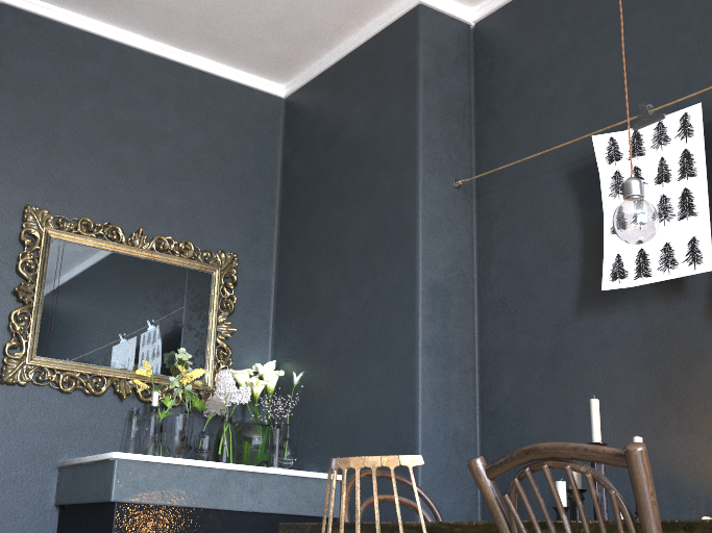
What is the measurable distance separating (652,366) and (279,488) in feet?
4.84

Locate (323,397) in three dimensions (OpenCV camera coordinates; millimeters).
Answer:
(-142, 568, 4016)

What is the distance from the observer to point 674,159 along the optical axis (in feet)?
9.96

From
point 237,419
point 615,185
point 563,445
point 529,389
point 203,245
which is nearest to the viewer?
point 563,445

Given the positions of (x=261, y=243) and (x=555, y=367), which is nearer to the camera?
(x=555, y=367)

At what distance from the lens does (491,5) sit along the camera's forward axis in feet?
13.4

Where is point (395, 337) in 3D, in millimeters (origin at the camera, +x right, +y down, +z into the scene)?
(155, 283, 3689)

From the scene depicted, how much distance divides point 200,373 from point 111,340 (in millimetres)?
415

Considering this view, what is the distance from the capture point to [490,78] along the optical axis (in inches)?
158

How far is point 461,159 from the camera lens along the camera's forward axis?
3942 millimetres

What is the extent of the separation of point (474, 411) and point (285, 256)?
134 centimetres

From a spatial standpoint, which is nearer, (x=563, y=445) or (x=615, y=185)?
(x=563, y=445)

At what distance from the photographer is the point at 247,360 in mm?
4365

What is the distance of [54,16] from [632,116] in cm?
256

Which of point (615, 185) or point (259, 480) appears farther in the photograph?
point (259, 480)

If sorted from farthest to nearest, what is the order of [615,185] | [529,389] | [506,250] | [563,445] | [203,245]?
[203,245], [506,250], [529,389], [615,185], [563,445]

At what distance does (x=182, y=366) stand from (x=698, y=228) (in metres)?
2.23

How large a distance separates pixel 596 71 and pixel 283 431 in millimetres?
1908

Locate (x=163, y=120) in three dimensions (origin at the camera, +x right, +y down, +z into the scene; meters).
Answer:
(-0.93, -0.70, 4.39)

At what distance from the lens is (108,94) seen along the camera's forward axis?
13.9 feet

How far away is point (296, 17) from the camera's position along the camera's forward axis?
4.22 meters

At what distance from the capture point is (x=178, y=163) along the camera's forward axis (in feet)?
14.4

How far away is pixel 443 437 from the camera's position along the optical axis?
353 centimetres
